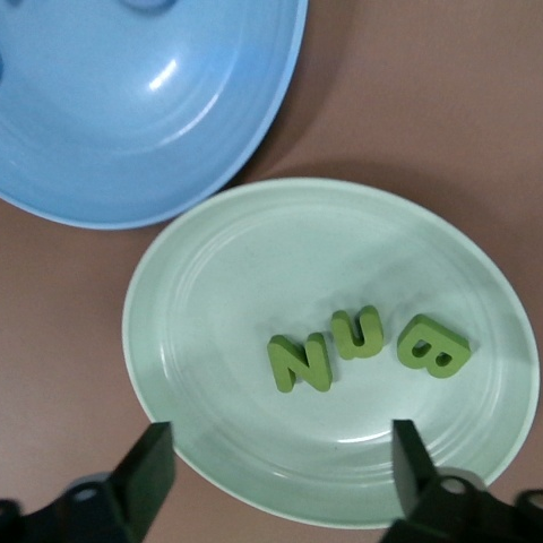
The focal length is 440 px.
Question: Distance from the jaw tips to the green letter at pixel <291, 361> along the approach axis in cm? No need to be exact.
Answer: 6 cm

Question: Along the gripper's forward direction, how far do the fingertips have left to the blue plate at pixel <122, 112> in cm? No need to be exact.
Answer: 5 cm

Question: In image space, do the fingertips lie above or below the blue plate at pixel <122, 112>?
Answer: below

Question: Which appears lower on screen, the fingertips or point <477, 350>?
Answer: the fingertips

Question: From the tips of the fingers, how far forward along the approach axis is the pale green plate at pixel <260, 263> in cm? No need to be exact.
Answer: 6 cm

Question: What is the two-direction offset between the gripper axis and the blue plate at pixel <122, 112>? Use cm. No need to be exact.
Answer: left: 7 cm, up: 13 cm

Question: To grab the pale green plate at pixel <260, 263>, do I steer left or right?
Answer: left

